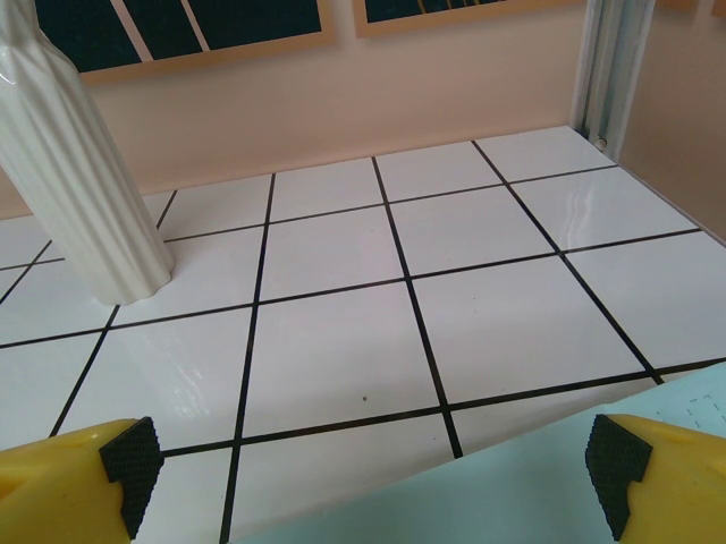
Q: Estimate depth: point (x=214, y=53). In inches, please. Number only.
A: 16.2
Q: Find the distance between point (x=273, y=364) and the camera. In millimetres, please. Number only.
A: 247
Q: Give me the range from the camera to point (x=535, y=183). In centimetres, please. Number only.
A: 36.2
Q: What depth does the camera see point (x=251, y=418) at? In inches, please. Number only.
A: 8.7
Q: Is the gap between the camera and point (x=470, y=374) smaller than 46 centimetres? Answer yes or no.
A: Yes
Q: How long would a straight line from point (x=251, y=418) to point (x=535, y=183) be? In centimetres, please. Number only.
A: 28.2
